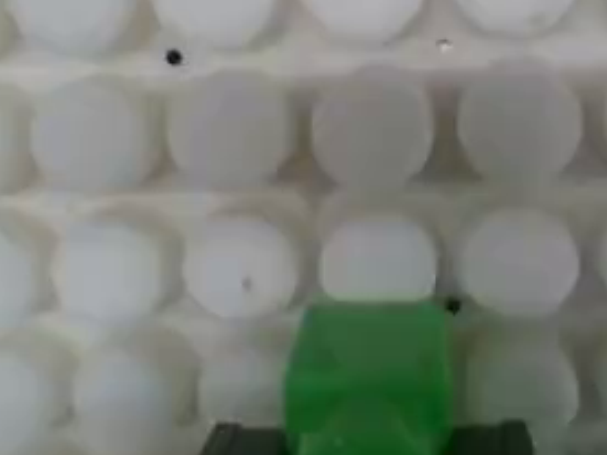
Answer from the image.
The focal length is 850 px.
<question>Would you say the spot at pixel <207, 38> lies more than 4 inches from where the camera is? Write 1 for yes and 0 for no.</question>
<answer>1</answer>
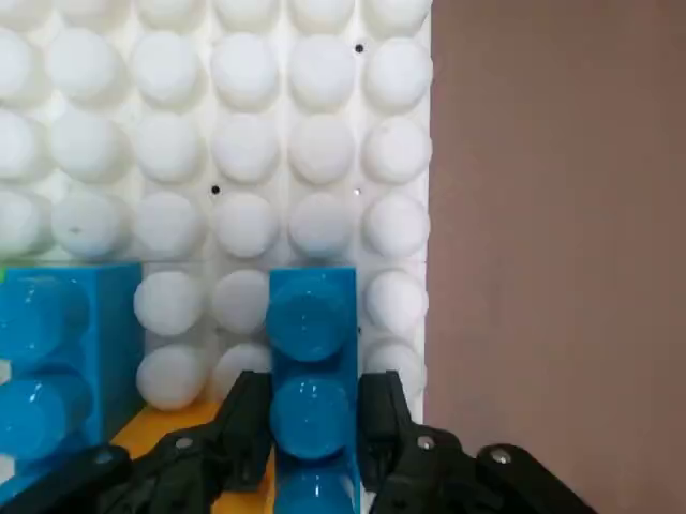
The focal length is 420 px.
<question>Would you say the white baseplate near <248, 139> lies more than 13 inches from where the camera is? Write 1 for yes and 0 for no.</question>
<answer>0</answer>
